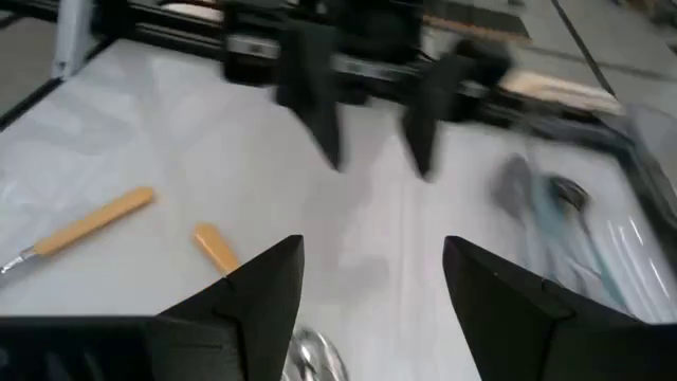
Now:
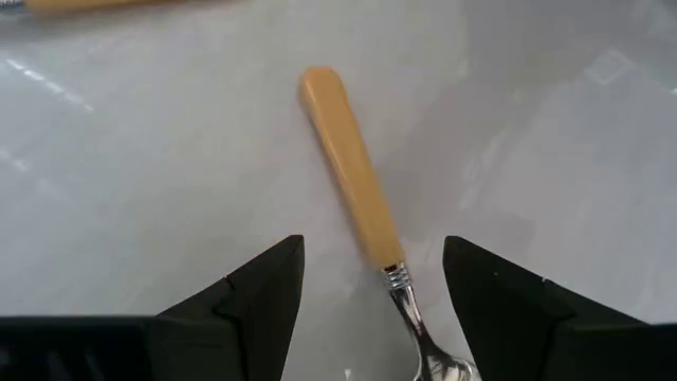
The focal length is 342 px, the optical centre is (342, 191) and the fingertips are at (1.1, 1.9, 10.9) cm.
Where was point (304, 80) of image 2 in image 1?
[194, 232]
